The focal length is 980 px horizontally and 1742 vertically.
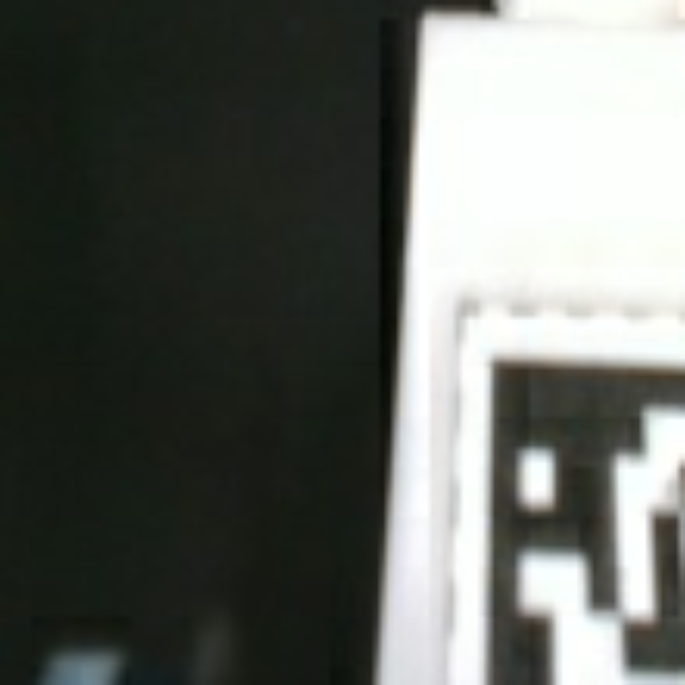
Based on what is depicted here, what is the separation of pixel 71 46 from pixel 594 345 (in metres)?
0.09

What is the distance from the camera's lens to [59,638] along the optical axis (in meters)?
0.12

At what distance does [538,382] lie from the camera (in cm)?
7.8

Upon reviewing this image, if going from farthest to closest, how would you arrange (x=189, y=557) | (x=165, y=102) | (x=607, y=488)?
(x=165, y=102), (x=189, y=557), (x=607, y=488)

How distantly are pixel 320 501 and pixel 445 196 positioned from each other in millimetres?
37

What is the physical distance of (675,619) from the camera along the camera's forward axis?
0.230ft

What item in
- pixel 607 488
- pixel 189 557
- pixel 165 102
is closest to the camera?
pixel 607 488

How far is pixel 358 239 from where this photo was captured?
12.7 centimetres

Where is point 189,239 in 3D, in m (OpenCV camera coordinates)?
(-0.019, -0.008, 0.130)

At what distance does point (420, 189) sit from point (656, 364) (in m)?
0.02

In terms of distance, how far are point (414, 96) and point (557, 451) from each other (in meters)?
0.06

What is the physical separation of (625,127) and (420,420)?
2.5cm

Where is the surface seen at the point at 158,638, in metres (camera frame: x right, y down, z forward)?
(-0.020, 0.018, 0.113)

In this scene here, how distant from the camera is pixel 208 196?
132 millimetres

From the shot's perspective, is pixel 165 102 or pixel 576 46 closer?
pixel 576 46

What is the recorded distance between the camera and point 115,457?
0.12 m

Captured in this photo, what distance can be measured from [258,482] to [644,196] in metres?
0.05

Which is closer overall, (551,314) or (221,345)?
(551,314)

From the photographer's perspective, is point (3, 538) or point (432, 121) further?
point (3, 538)

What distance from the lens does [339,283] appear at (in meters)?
0.12

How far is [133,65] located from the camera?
0.464 ft

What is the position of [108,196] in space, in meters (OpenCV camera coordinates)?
(-0.030, -0.011, 0.134)

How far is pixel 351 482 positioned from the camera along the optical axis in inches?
4.58
